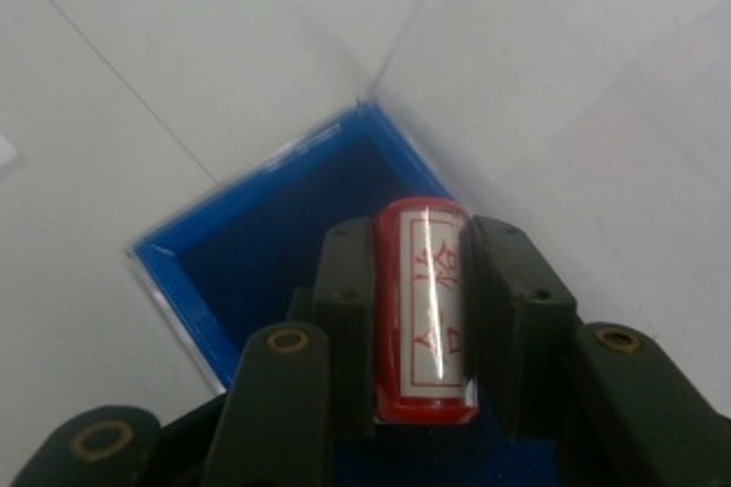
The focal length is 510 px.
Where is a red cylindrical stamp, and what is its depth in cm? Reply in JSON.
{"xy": [427, 387], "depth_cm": 8.2}
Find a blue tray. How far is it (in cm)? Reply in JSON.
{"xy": [226, 262], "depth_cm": 14.0}
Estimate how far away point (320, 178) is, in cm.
15.0
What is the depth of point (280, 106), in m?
0.173
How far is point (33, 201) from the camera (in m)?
0.155
